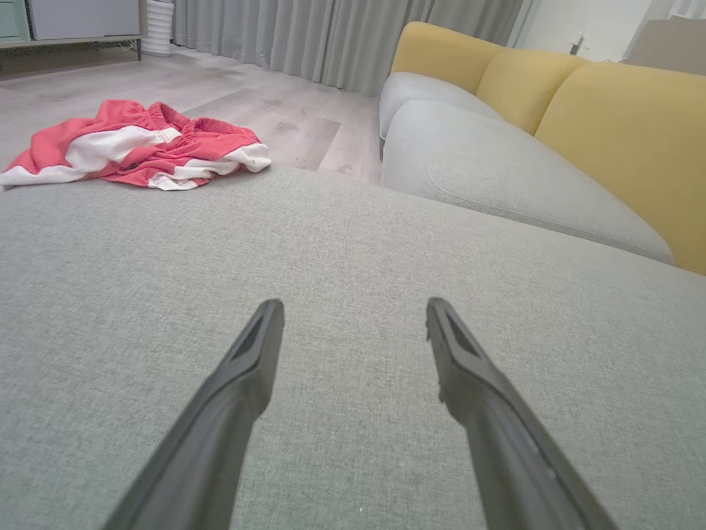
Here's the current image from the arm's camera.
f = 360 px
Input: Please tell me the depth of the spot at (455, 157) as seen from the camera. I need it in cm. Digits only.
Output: 79.5
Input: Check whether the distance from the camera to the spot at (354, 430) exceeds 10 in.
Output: nope
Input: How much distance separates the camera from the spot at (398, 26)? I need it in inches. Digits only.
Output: 128.5
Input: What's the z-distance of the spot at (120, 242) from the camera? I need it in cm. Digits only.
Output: 26.1
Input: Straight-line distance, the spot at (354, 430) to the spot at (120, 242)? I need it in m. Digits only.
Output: 0.215
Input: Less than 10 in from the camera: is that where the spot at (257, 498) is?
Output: yep
